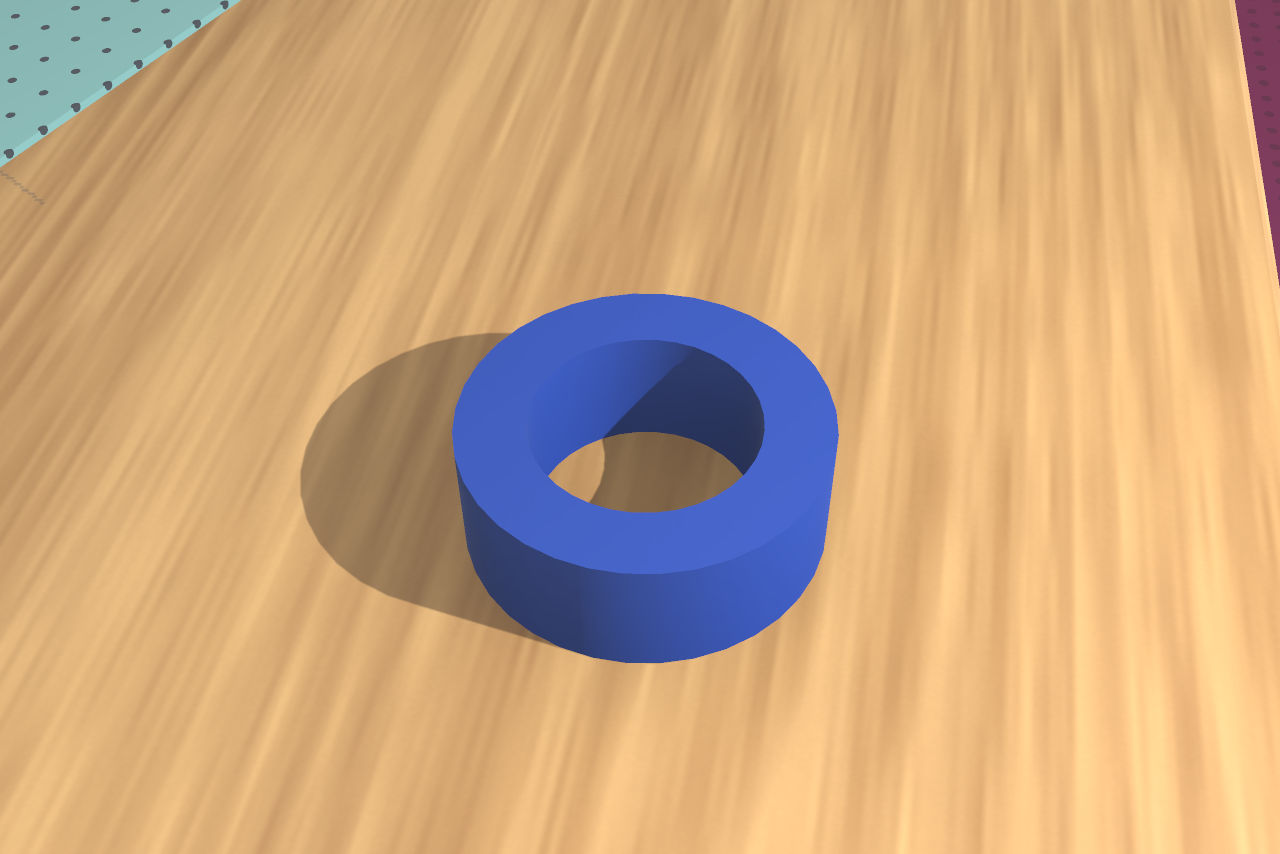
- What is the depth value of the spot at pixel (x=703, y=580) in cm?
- Approximately 18.7 cm
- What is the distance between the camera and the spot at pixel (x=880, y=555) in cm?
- Approximately 21.1 cm
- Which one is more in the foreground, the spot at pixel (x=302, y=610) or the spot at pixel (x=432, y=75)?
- The spot at pixel (x=302, y=610)
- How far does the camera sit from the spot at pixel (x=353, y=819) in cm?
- Approximately 18.3 cm
